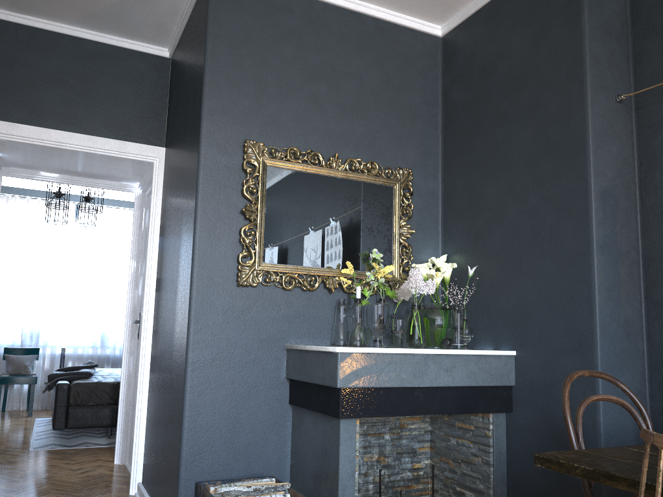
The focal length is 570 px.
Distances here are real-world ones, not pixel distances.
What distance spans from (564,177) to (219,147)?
1.70 m

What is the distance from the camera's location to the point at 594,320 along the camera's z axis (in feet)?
8.10

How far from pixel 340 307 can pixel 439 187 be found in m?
1.05

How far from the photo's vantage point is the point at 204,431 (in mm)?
2761

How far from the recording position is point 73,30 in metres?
3.79

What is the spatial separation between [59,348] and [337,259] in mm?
5903

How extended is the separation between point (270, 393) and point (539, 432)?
131 cm

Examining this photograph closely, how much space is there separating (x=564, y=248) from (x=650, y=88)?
79 centimetres

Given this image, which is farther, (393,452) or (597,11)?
(393,452)

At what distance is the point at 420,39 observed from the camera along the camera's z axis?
11.9 ft

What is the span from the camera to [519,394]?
2820mm

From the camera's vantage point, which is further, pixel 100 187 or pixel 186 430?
pixel 100 187

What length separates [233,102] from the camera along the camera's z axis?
3.02 metres

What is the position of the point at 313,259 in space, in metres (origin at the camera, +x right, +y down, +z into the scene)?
(-0.10, 0.01, 3.09)

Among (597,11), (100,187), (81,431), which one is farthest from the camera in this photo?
(81,431)

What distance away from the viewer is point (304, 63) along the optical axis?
10.6ft

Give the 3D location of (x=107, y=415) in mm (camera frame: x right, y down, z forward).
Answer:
(-2031, 1432, 5198)

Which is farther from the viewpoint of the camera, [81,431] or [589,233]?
[81,431]

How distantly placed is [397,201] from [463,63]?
37.0 inches

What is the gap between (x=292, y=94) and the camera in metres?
3.18

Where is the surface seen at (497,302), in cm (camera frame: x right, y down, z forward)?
(87, 24, 302)

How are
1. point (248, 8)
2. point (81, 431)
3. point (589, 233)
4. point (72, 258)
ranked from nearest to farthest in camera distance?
point (589, 233) < point (248, 8) < point (81, 431) < point (72, 258)

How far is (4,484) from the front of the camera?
3784 mm
